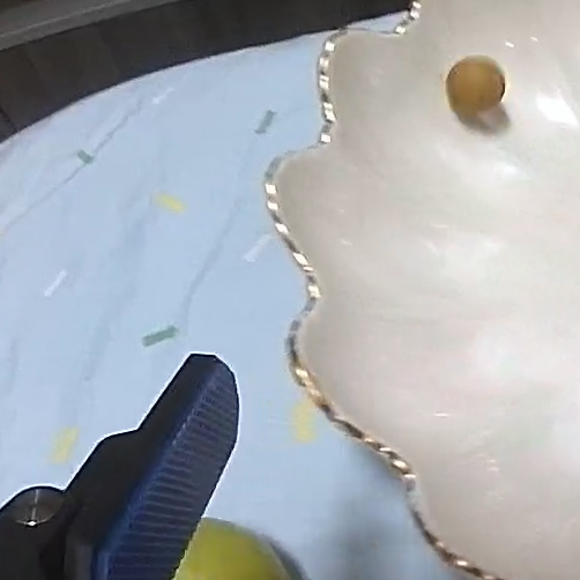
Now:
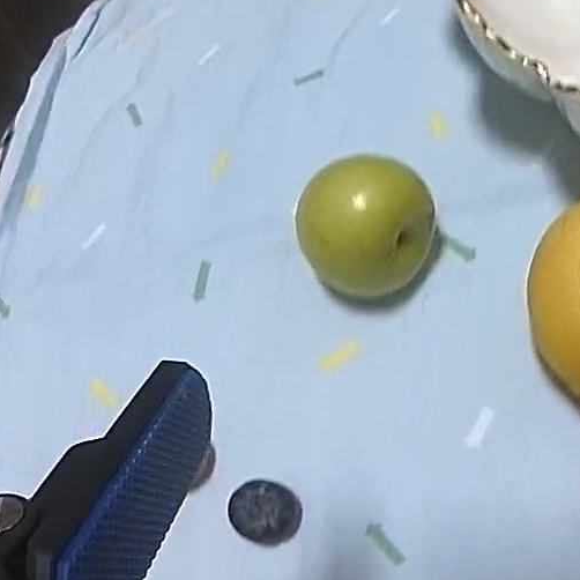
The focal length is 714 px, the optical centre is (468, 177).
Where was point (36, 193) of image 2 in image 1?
out of view
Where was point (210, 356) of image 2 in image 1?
out of view
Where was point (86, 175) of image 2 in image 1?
out of view
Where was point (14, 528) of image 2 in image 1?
on the gripper
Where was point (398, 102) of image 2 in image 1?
[258, 386]
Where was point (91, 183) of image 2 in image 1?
out of view
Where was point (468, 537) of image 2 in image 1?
out of view
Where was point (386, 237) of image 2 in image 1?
out of view
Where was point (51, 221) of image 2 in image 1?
out of view
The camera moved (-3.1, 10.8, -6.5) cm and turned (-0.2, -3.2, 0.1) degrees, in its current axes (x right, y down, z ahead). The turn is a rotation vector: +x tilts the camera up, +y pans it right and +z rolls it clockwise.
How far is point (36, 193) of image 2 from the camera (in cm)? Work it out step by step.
In image 1: out of view, so can't triangulate
Estimated depth: about 29.3 cm
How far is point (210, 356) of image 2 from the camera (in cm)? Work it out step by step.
In image 1: out of view, so can't triangulate
Estimated depth: about 23.9 cm
